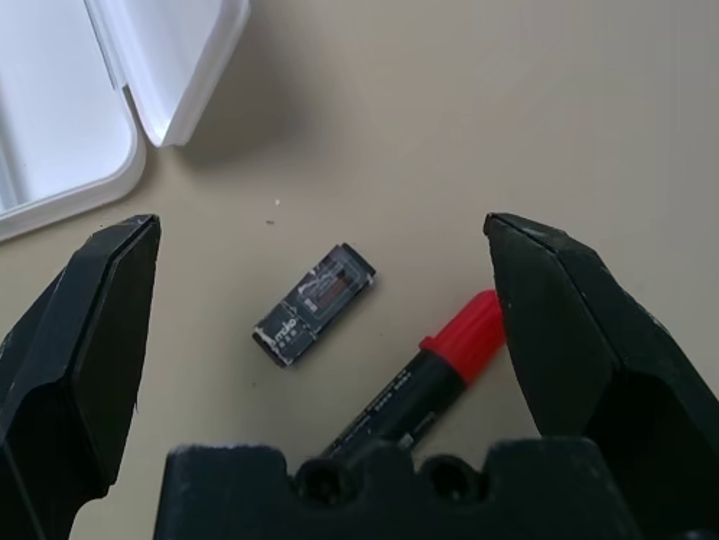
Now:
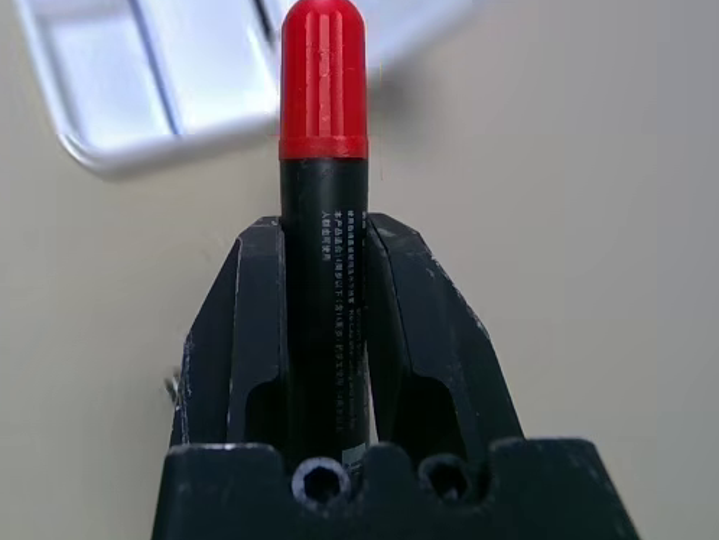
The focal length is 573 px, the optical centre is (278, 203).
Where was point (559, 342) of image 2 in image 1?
[663, 160]
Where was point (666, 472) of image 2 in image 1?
out of view
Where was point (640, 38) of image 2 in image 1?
out of view
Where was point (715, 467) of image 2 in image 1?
out of view
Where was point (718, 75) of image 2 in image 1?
out of view
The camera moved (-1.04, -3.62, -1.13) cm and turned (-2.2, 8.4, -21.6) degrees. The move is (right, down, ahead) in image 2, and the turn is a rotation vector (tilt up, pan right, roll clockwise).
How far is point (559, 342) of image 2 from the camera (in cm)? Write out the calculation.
Same point in image 1: (663, 160)
Lens distortion: small
Corrected for the turn = (663, 160) rotated by (2.2, -8.4, 21.6) degrees = (546, 261)
Disparity in y = 261 - 342 = -81 px
Pixels from centre = 261 - 203 = 58 px
Depth = (focal length * move down - pixels from centre * move ahead) / disparity = (573 * (-3.62) - 58 * (-1.13)) / (-81) = (-2074.26 - (-65.54)) / (-81) = -2008.72 / (-81) = 24.8 cm
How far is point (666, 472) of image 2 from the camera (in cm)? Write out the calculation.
Same point in image 1: out of view, so can't triangulate
Estimated depth ≈ 24.6 cm
